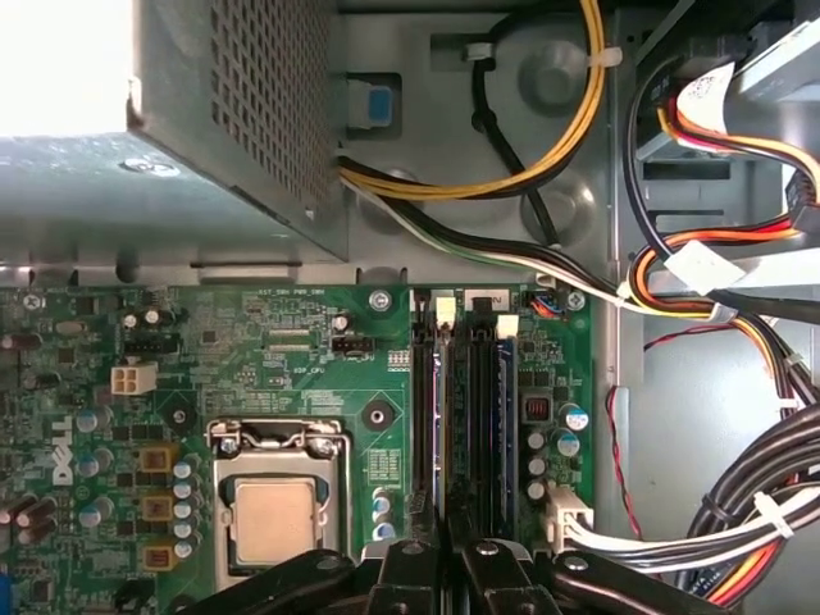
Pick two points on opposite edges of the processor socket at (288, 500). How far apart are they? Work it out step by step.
Actual span ≈ 4.9 cm
Edge pixels: (214, 505), (347, 497)
Span in pixels = √((347 − 214)² + (505 − 497)²) = 133 px
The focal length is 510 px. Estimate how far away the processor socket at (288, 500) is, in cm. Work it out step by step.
Depth = focal length × actual span ÷ span in pixels = 510 × 4.9 ÷ 133 = 18.8 cm
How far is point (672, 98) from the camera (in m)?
0.14
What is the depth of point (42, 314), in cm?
19.2
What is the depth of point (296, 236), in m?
0.12
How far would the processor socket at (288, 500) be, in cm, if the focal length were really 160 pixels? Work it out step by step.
Depth = focal length × actual span ÷ span in pixels = 160 × 4.9 ÷ 133 = 5.9 cm
